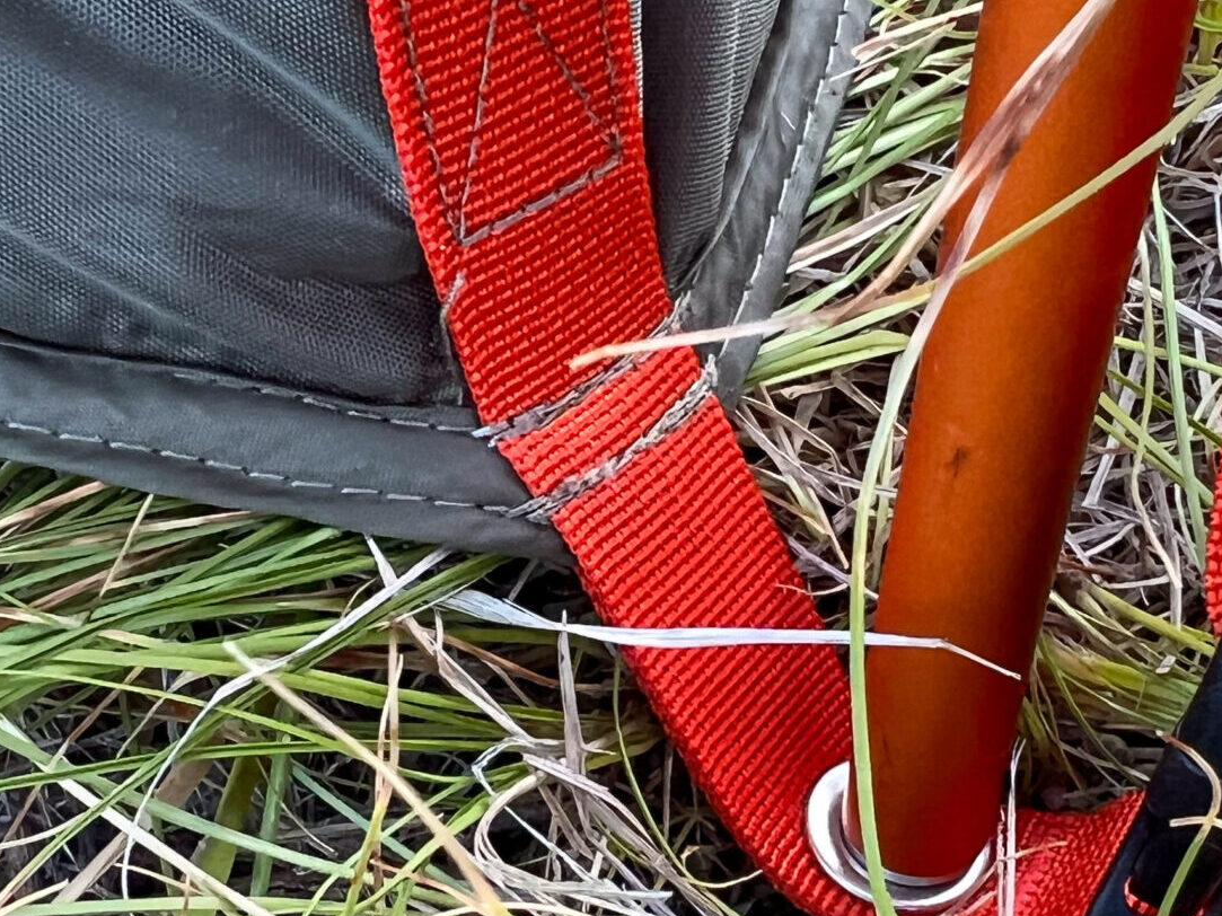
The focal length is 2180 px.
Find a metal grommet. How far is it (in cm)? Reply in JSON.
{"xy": [849, 853], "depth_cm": 19.8}
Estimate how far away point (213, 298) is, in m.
0.181
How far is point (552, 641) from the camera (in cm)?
21.4
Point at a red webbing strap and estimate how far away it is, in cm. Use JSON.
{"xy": [563, 191], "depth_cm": 18.3}
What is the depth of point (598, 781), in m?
0.211
